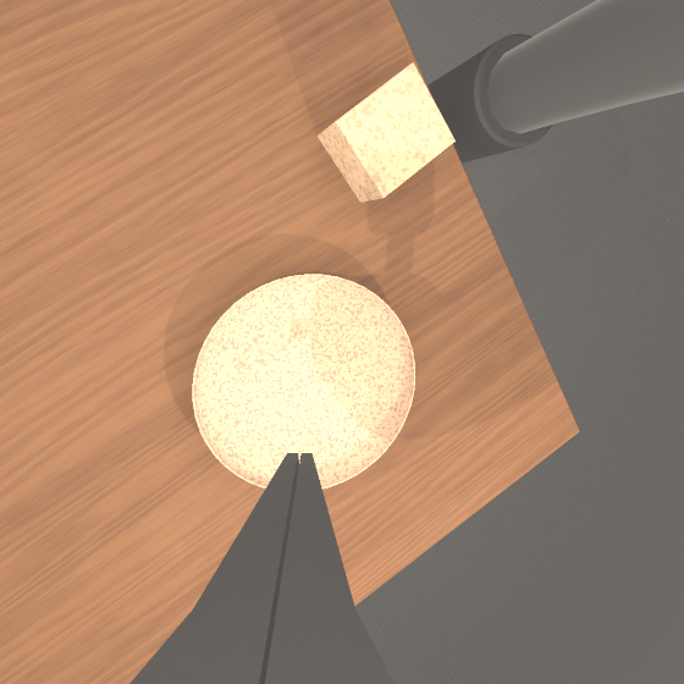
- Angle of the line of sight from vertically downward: 21°
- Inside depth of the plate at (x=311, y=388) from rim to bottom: 2.3 centimeters
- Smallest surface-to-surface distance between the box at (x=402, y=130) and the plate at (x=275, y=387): 6.6 centimeters
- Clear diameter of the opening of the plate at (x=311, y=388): 19.3 centimeters
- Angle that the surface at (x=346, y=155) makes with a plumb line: 0°
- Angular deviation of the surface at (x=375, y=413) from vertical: 68°
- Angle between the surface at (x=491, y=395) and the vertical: 90°
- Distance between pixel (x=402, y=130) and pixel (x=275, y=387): 23.4 centimeters
